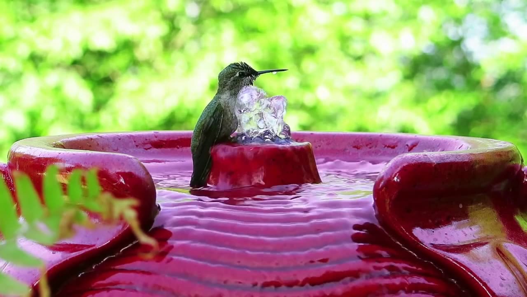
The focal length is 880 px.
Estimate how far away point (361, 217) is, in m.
0.47
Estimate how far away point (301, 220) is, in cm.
46.7
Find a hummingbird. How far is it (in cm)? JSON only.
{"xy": [220, 118], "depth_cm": 59.1}
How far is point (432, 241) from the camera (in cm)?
46.0
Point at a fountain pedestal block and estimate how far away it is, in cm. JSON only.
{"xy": [263, 164], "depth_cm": 56.2}
